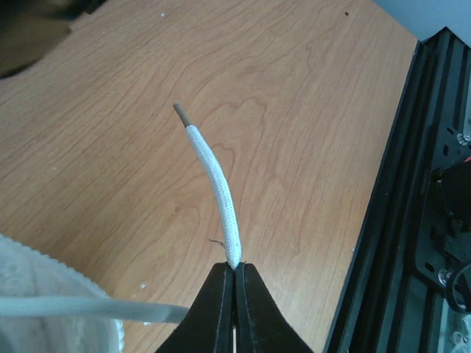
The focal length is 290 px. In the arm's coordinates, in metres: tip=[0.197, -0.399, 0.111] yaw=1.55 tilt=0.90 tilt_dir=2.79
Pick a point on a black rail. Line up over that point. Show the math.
Black rail: pixel (412, 221)
Spot straight below the gripper: (234, 281)
Error right in the picture ≈ 0.220 m
Error up in the picture ≈ 0.063 m
Picture right, in the arm's axes = (cos(yaw), sin(yaw)) = (cos(1.55), sin(1.55)) = (0.021, 1.000)
Picture up, in the arm's axes = (-sin(yaw), cos(yaw)) = (-1.000, 0.021)
Move = error right · picture right + error up · picture up = 0.220 · (0.021, 1.000) + 0.063 · (-1.000, 0.021) = (-0.058, 0.221) m
New position = tip + move = (0.197, -0.399) + (-0.058, 0.221) = (0.139, -0.178) m
Length of the move = √((-0.058)² + 0.221²) = 0.228 m
Already lined up (within 0.02 m)? 0.228 ≥ 0.02, so no
